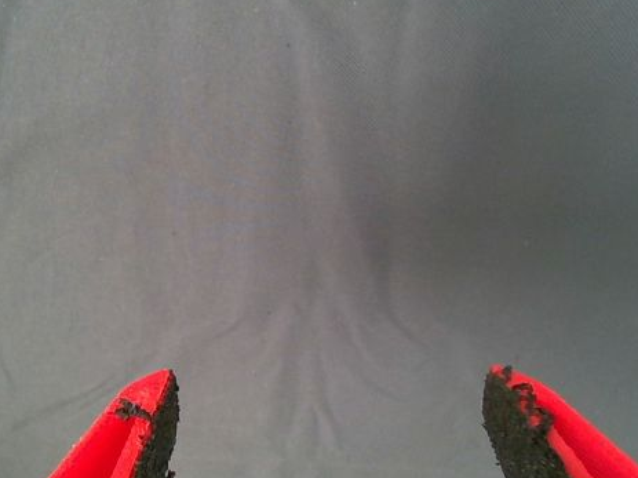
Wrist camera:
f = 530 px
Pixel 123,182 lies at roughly 22.1cm from the camera.
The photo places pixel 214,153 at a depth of 21.8cm.
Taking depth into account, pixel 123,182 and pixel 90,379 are 11.5cm apart.
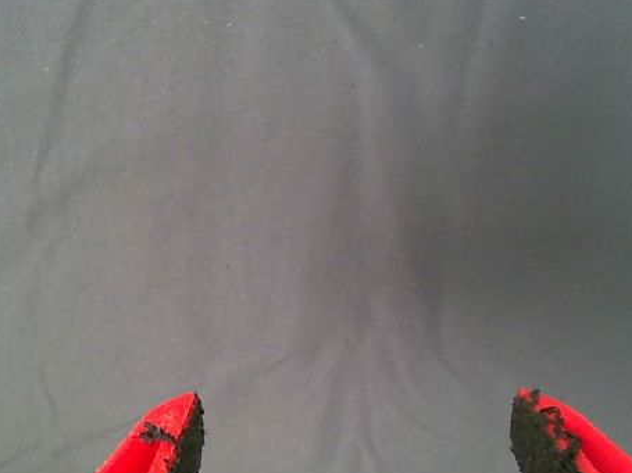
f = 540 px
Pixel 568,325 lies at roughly 24.8cm from the camera.
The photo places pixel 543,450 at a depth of 8.1cm.
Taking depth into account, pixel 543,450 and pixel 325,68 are 16.0cm apart.
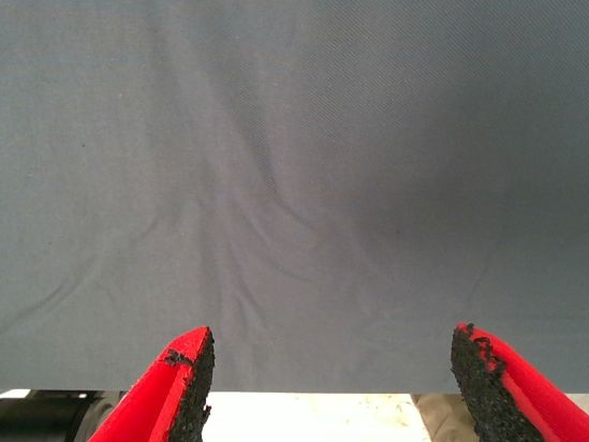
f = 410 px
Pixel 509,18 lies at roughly 18.8cm from the camera.
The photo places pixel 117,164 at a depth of 22.0cm.
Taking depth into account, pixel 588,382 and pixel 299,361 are 21.2cm apart.
